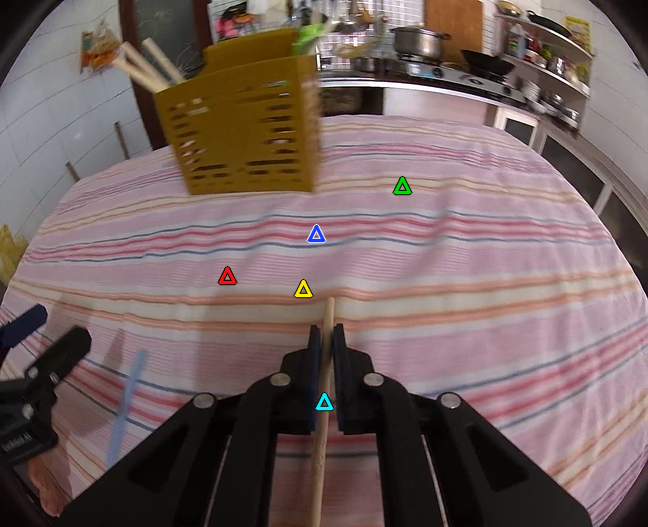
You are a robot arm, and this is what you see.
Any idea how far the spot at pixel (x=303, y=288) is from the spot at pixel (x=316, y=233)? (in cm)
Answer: 4.9 centimetres
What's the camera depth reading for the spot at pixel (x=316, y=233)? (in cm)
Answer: 18.5 centimetres
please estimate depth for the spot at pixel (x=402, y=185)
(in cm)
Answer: 22.2 centimetres
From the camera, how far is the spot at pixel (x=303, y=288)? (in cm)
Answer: 15.5 centimetres
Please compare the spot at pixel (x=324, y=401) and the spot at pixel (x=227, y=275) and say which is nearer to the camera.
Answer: the spot at pixel (x=324, y=401)
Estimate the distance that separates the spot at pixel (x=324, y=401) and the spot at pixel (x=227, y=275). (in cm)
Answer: 10.6 centimetres
